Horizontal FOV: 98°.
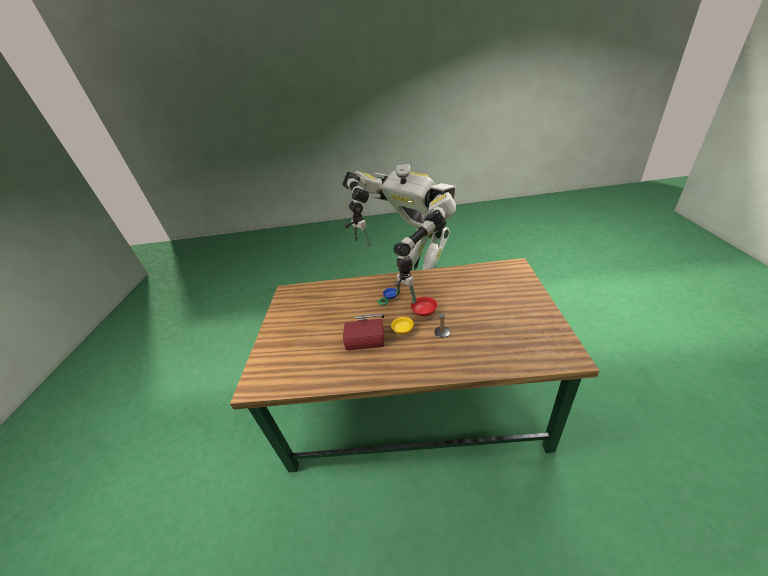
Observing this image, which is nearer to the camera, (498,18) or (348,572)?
(348,572)

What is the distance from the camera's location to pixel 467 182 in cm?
497.8

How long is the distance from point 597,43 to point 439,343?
4482mm

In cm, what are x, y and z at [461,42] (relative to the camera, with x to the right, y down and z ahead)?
(91.9, -291.1, 396.9)

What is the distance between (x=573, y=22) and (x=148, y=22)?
4.878 meters

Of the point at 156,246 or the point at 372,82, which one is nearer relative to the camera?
the point at 372,82

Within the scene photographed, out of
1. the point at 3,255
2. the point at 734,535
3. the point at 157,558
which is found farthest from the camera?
the point at 3,255

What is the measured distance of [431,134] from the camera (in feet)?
15.003

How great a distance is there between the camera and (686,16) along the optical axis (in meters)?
3.853

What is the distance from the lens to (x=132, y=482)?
90.36 inches

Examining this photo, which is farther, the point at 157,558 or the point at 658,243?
the point at 658,243

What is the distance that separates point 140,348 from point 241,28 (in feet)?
12.250

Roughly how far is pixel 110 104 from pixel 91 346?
10.185ft

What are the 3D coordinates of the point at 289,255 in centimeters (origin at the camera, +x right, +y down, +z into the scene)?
(-129.0, -44.4, 457.1)

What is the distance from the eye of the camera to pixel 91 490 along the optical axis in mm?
2287

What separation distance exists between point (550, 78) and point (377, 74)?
2.170m

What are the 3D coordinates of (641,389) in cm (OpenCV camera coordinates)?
(181.8, 71.6, 236.3)

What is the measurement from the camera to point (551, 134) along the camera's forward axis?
180.86 inches

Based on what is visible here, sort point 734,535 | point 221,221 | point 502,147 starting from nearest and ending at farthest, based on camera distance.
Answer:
point 734,535 < point 502,147 < point 221,221

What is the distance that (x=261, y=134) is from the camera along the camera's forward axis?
4543 mm

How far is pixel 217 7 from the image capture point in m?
3.749

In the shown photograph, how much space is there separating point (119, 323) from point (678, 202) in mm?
6815

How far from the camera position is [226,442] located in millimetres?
2446
